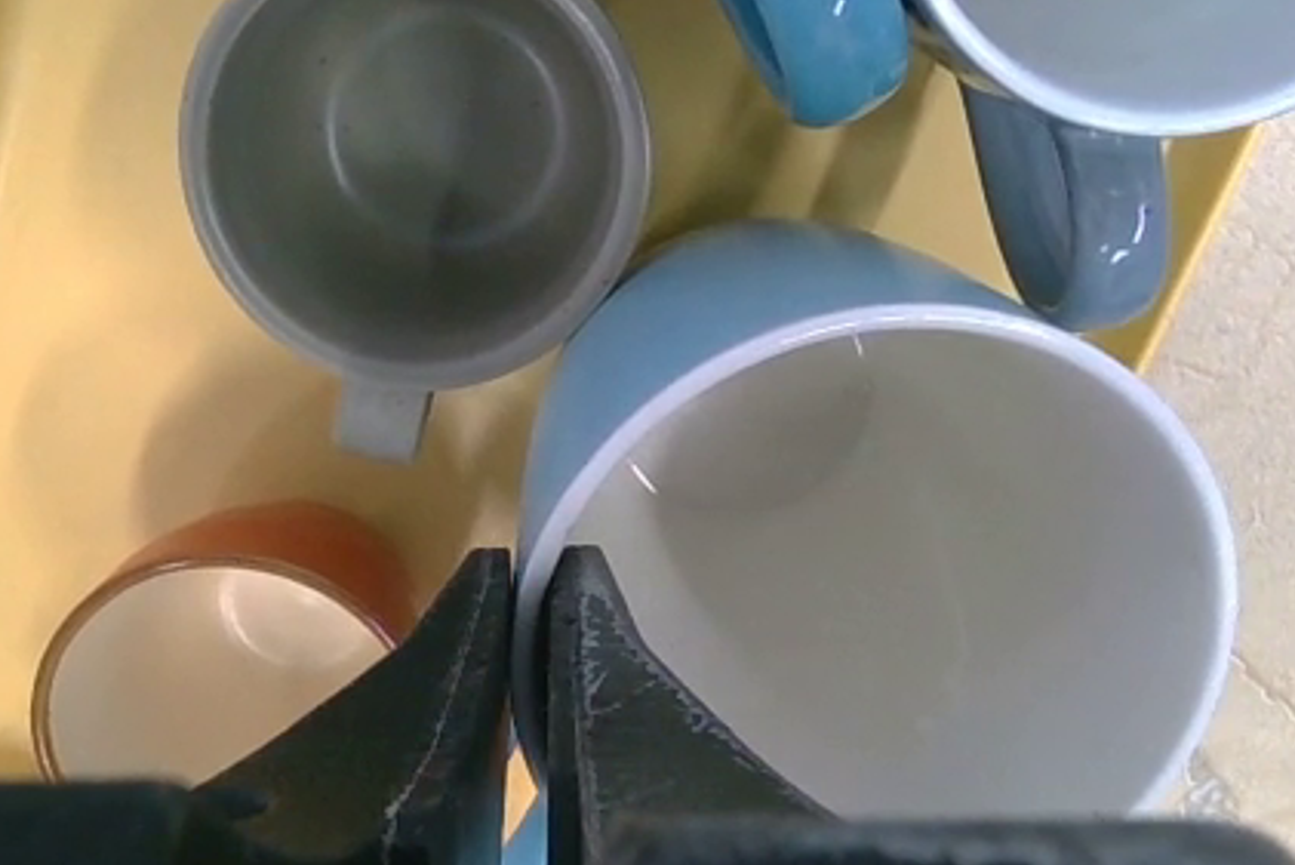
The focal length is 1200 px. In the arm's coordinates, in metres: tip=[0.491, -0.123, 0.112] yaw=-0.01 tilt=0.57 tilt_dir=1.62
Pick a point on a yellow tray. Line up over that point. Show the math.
Yellow tray: at (84, 398)
Where the gripper would land: (572, 386)
Error right in the picture ≈ -0.096 m
Error up in the picture ≈ -0.003 m
Picture right, in the arm's axes = (cos(yaw), sin(yaw)) = (cos(-0.01), sin(-0.01)) = (1.000, -0.010)
Picture up, in the arm's axes = (-sin(yaw), cos(yaw)) = (0.010, 1.000)
Move = error right · picture right + error up · picture up = -0.096 · (1.000, -0.010) + (-0.003) · (0.010, 1.000) = (-0.096, -0.002) m
Goal = tip + move = (0.491, -0.123) + (-0.096, -0.002) = (0.395, -0.125) m
Distance to move = √((-0.096)² + (-0.002)²) = 0.096 m
Lined up to begin with (within 0.02 m)? 0.096 ≥ 0.02, so no
